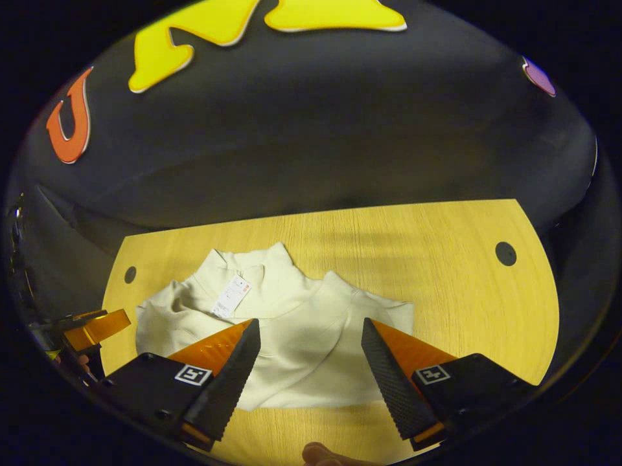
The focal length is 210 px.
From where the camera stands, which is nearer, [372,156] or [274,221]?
[372,156]

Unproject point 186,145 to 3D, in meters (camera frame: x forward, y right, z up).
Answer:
(0.236, -0.180, 0.146)

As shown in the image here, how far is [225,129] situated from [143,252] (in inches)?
19.43

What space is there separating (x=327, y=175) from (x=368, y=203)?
0.101 meters

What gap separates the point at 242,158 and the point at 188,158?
0.292 feet

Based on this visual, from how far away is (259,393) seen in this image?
21.1 cm

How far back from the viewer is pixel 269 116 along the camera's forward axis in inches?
8.39

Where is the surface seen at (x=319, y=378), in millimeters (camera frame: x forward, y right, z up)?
(214, 12, -221)

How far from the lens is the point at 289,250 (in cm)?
38.3

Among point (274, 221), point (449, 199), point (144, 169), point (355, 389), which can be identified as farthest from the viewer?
point (274, 221)

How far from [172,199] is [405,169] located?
411mm

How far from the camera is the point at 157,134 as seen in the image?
209 mm

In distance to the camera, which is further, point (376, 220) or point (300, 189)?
point (376, 220)

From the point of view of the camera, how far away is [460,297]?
0.261 metres

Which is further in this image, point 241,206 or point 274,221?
point 274,221

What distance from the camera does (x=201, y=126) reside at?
21.4cm

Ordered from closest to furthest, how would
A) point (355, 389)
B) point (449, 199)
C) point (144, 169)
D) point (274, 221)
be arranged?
point (355, 389)
point (144, 169)
point (449, 199)
point (274, 221)

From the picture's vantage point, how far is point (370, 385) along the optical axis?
18.9cm

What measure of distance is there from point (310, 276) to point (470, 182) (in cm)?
35.1

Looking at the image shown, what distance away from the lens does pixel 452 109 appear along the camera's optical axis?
17.7cm

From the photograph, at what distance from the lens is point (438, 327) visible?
241 millimetres

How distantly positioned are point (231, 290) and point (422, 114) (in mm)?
428

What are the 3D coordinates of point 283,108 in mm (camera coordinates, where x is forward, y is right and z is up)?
(204, -33, 169)
